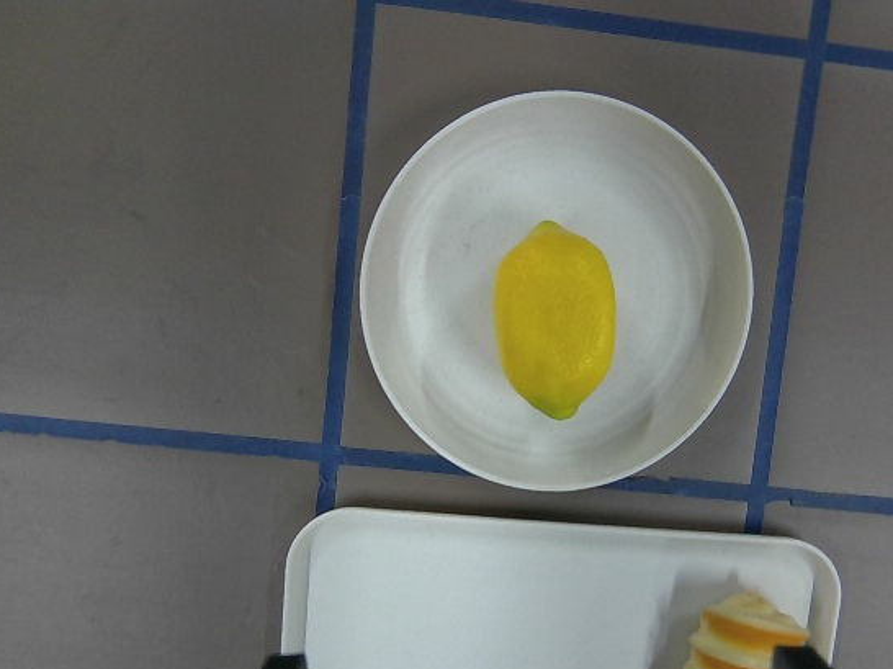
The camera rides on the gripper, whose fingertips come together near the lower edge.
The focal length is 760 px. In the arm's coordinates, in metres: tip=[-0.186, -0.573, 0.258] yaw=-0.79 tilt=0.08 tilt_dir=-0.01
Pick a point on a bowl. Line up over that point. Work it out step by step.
Bowl: at (586, 162)
Spot straight below the gripper: (480, 479)
Offset right in the picture ≈ 0.058 m
Offset up in the picture ≈ 0.161 m
Picture right, in the arm's axes = (cos(yaw), sin(yaw)) = (cos(-0.79), sin(-0.79)) = (0.704, -0.710)
Picture up, in the arm's axes = (-sin(yaw), cos(yaw)) = (0.710, 0.704)
Move = offset right × picture right + offset up × picture up = 0.058 × (0.704, -0.710) + 0.161 × (0.710, 0.704) = (0.155, 0.072) m
Target = tip + move = (-0.186, -0.573) + (0.155, 0.072) = (-0.031, -0.501) m
Distance to move = √(0.155² + 0.072²) = 0.171 m
Lined up already (within 0.02 m)? 0.171 ≥ 0.02, so no
